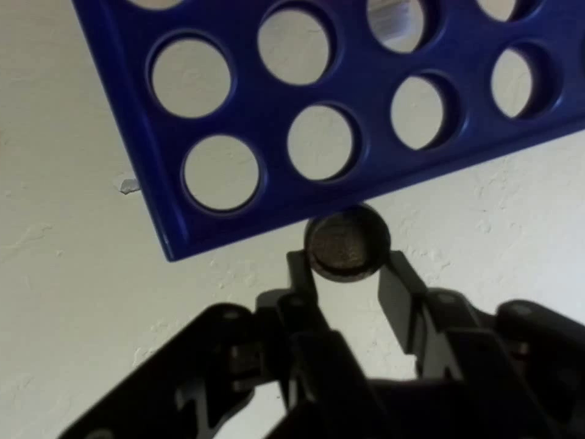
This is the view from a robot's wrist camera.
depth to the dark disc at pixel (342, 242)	16.9 centimeters
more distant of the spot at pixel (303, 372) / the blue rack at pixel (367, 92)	the blue rack at pixel (367, 92)
